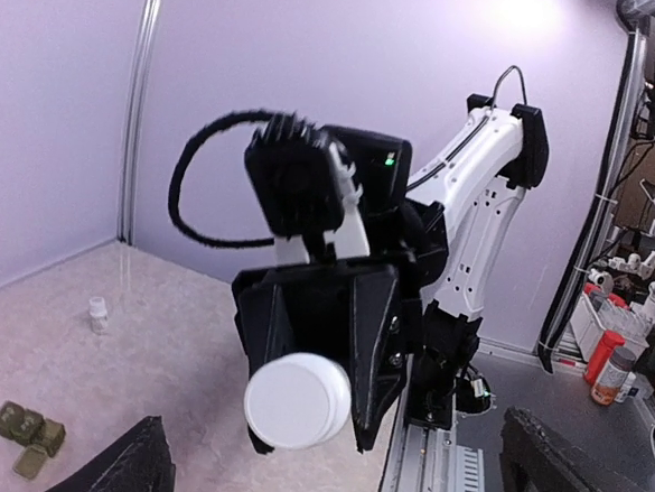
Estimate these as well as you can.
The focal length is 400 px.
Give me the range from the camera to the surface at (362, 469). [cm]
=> 41.9
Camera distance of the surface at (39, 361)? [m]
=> 0.438
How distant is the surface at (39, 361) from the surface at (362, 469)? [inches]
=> 18.0
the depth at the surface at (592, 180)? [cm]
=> 63.0
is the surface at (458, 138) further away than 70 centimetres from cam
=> nope
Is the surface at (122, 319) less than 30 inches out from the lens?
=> yep
